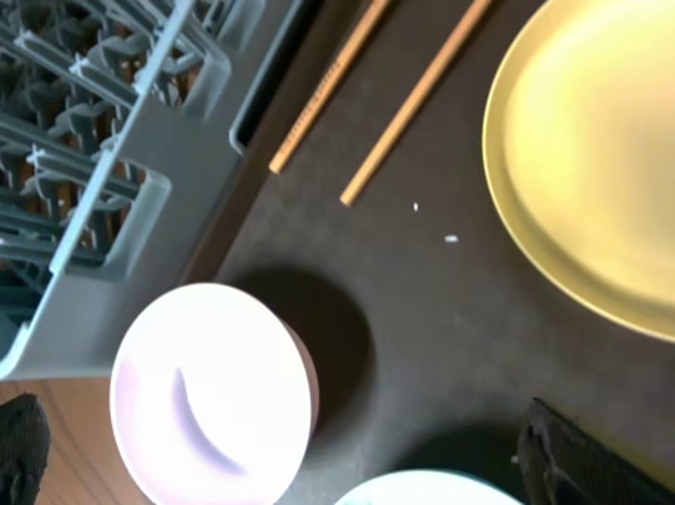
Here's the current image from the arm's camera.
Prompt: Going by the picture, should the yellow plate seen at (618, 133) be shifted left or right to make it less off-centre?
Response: Left.

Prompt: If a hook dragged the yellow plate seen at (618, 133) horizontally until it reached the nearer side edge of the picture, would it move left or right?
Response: Right.

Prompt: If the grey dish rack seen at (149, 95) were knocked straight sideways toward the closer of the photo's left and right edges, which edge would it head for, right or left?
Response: Left.

